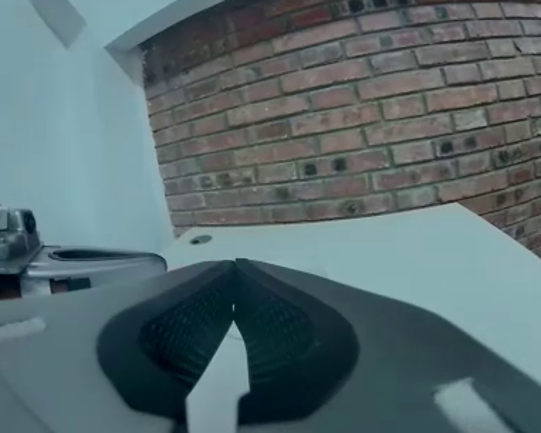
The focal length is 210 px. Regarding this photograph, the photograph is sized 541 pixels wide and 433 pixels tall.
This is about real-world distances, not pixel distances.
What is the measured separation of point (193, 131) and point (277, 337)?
65.2 centimetres

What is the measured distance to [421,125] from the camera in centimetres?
46.6

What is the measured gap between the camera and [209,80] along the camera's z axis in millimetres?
535

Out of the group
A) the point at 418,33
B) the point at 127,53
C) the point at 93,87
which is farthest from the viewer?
the point at 127,53

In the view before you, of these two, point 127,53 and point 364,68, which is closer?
point 364,68

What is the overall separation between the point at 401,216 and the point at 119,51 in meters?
1.001

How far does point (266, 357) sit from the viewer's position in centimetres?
9.4

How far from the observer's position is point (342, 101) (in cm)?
48.8

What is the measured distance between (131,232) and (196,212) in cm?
22.4

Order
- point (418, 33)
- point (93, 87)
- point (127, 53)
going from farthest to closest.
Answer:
point (127, 53)
point (93, 87)
point (418, 33)

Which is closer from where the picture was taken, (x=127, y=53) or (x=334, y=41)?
(x=334, y=41)

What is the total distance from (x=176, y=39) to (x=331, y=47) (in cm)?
49.9

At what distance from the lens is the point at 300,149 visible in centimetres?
55.6

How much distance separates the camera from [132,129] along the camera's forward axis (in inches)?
22.65

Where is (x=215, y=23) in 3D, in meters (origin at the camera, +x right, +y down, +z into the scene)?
(-0.153, -0.574, 0.462)

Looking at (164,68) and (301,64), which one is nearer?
(301,64)

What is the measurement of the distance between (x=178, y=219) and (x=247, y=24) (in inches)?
26.94

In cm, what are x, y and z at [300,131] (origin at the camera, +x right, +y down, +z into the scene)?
(8.4, -22.2, 53.9)

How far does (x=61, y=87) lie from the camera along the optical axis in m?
0.412

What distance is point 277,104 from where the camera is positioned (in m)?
0.525

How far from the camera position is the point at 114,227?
0.553m

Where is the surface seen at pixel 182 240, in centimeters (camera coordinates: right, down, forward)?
(-26.5, 8.1, 63.1)

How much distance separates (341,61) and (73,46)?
0.857 metres
